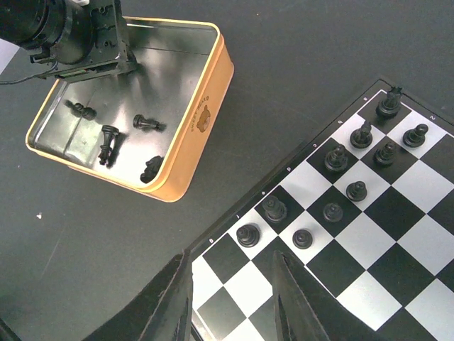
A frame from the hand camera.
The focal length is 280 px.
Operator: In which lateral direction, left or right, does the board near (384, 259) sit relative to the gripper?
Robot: right
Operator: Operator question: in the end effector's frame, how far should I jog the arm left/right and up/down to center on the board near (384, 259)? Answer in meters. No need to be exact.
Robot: right 0.12 m / down 0.08 m
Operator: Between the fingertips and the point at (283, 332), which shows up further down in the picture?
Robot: the point at (283, 332)
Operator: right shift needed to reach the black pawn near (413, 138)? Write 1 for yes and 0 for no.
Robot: 1
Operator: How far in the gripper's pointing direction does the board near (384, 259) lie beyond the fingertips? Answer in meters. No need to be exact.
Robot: 0.09 m
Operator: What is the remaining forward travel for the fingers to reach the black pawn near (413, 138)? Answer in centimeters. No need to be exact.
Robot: 14 cm
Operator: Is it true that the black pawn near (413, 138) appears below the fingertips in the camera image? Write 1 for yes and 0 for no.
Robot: 0
